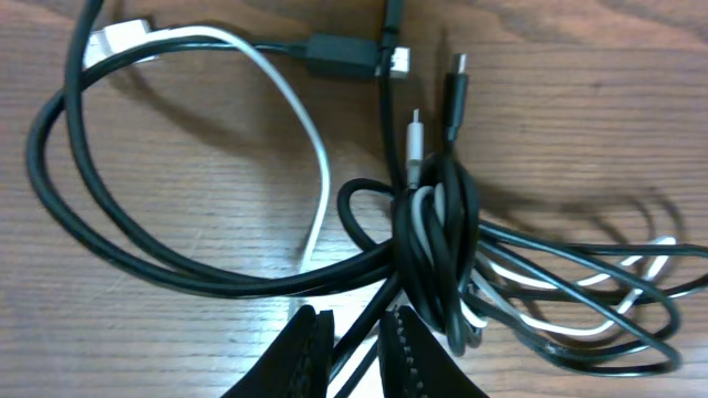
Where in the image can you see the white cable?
(318,144)

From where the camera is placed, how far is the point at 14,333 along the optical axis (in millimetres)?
150

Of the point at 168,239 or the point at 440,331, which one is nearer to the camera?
the point at 440,331

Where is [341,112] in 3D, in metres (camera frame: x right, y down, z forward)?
(-0.007, -0.036, 0.148)

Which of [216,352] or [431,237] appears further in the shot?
[216,352]

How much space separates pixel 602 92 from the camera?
0.520 feet

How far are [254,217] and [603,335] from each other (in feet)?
0.59

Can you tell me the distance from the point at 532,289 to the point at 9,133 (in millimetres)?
229

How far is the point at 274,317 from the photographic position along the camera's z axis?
0.527 feet

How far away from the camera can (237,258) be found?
0.15 metres

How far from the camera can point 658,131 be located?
16.4 centimetres

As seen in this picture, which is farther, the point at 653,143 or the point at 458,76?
the point at 653,143

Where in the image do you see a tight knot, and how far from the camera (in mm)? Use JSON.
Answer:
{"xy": [437, 243], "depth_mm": 95}

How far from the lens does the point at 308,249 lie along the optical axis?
6.16 inches

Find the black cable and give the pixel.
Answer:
(111, 243)

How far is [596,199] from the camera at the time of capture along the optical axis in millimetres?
167

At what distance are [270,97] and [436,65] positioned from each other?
70 millimetres

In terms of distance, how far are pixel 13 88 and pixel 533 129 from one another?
20.9 cm

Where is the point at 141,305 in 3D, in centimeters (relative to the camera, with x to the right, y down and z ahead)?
(-9.3, 4.6, 15.4)

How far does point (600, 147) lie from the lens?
163mm
